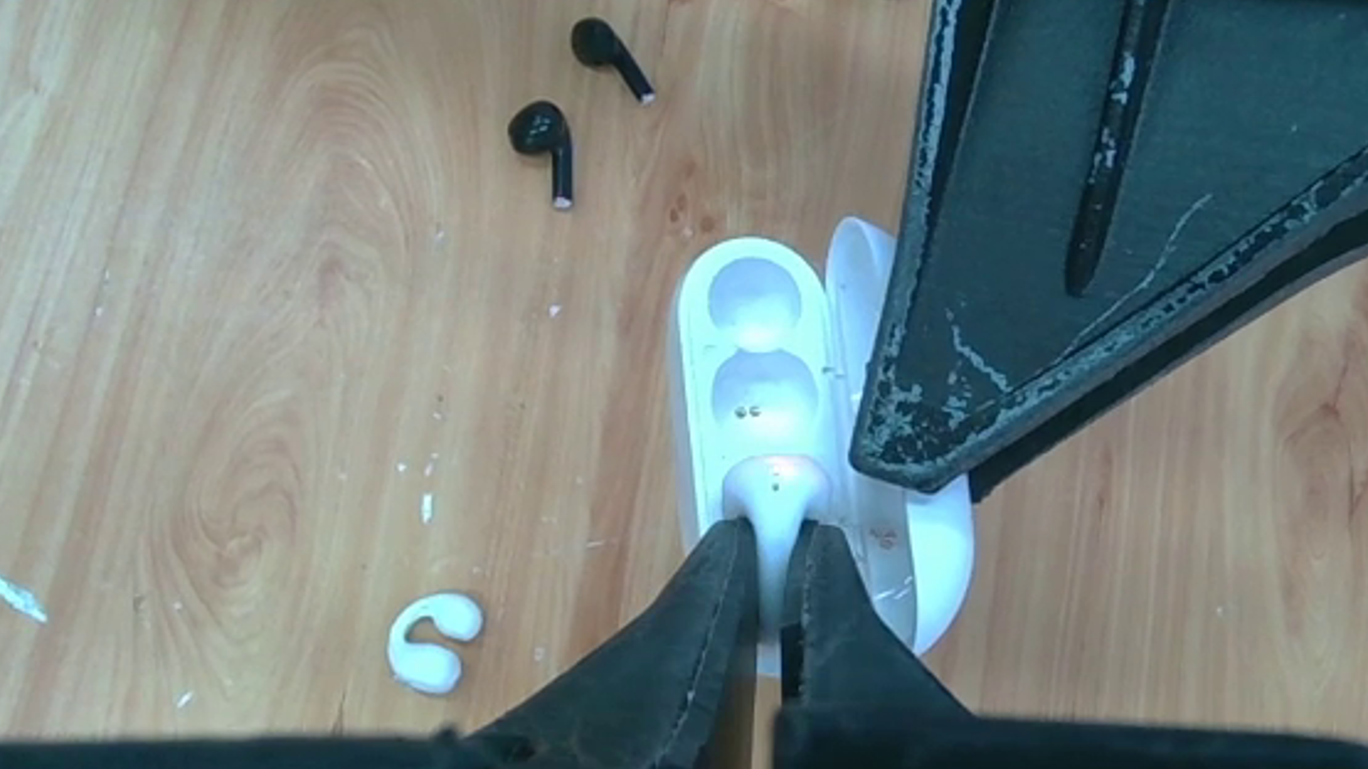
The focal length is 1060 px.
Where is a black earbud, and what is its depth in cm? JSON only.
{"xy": [600, 48], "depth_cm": 33.5}
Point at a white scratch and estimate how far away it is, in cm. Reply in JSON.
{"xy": [18, 597], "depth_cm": 26.9}
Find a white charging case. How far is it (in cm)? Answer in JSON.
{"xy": [772, 331], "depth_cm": 16.1}
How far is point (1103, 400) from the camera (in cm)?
15.5
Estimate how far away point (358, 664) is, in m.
0.30
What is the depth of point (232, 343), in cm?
29.4
